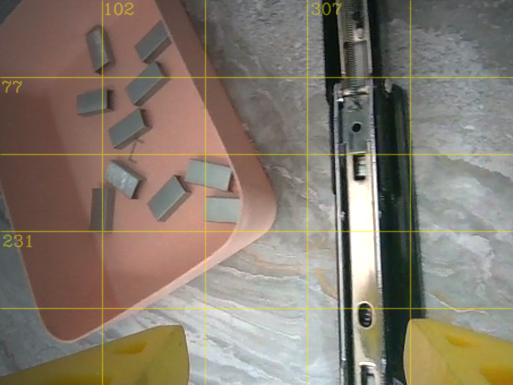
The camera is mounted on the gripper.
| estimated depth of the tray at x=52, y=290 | 235 mm. |
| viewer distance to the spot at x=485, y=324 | 166 mm. |
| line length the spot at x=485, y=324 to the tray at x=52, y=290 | 204 mm. |
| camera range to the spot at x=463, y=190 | 172 mm. |
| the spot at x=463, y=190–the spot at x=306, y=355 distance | 101 mm. |
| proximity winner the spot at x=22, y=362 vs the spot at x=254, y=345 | The spot at x=254, y=345. |
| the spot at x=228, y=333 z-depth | 223 mm. |
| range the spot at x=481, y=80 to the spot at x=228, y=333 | 164 mm. |
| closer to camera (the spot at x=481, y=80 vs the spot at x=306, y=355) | The spot at x=481, y=80. |
